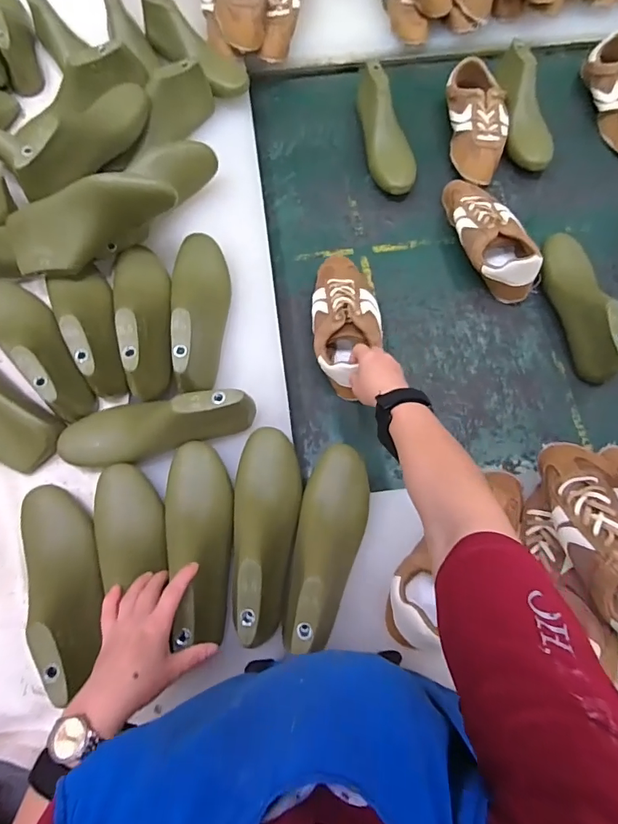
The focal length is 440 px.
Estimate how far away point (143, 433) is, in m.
0.538
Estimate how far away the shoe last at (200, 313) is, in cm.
62.0
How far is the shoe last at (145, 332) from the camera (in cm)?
62.7
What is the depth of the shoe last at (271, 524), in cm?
53.7
